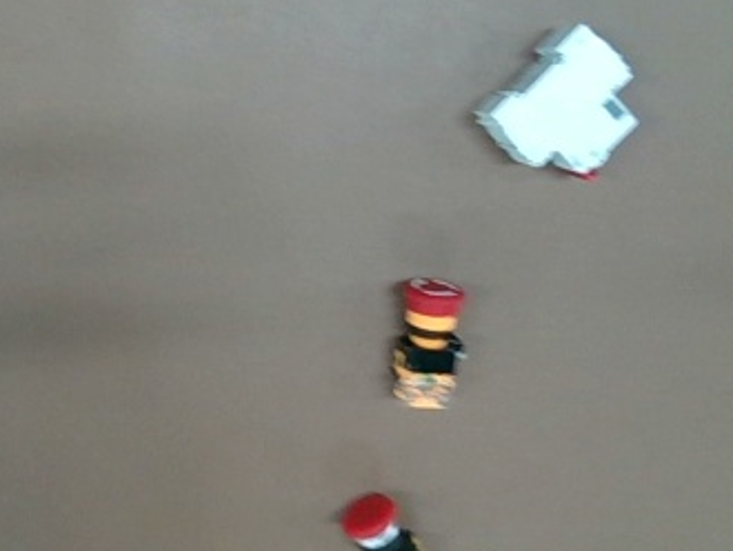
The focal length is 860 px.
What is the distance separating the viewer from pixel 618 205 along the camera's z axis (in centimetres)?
56.9

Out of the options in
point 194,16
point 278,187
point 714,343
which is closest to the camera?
point 194,16

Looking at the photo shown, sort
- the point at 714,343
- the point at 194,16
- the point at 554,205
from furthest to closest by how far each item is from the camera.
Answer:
the point at 714,343
the point at 554,205
the point at 194,16

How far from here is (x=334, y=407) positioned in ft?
1.862

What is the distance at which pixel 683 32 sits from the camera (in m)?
0.549

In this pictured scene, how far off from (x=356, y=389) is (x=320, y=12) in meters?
0.239

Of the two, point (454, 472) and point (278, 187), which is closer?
point (278, 187)

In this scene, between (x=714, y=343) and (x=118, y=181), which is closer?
(x=118, y=181)

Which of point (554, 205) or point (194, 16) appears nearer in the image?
point (194, 16)

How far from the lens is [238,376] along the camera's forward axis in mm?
551

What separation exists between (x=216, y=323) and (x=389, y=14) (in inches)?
8.52

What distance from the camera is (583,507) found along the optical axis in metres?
0.619

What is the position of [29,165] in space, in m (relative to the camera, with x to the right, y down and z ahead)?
(-0.202, -0.066, 0.496)

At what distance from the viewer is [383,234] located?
54.6 cm

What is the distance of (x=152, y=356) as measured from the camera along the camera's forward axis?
537 millimetres

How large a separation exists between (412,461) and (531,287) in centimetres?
14.0

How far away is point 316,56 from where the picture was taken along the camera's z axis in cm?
51.2

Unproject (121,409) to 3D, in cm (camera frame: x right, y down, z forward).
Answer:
(-15.9, 8.7, 54.2)

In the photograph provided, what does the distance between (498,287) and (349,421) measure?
130 millimetres

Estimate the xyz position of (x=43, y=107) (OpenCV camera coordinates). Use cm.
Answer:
(-19.2, -10.0, 48.9)

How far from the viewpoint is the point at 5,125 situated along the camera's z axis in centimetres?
48.7

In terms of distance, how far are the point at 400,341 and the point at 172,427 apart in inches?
6.23

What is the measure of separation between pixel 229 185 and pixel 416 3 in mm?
155
